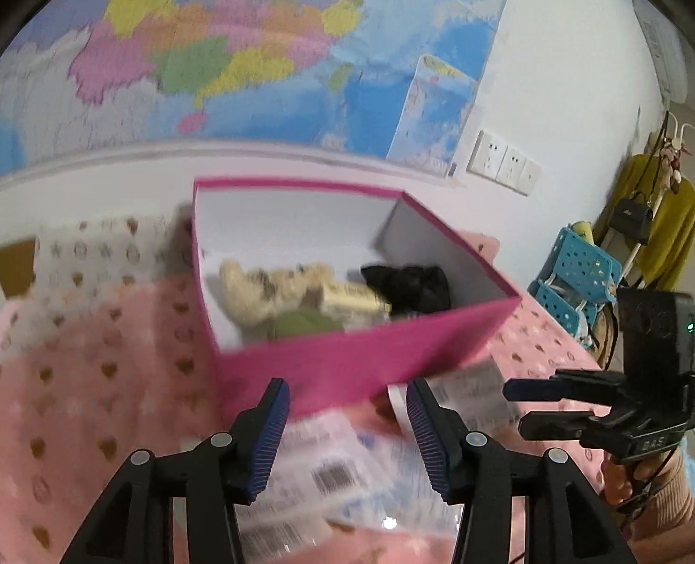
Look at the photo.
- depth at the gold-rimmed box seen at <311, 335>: no gold-rimmed box in this image
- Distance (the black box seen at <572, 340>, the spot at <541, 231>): not in this picture
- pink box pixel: <347, 364>
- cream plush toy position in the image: <272, 289>
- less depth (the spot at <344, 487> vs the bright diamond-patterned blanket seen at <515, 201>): not in view
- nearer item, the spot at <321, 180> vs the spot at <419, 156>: the spot at <321, 180>
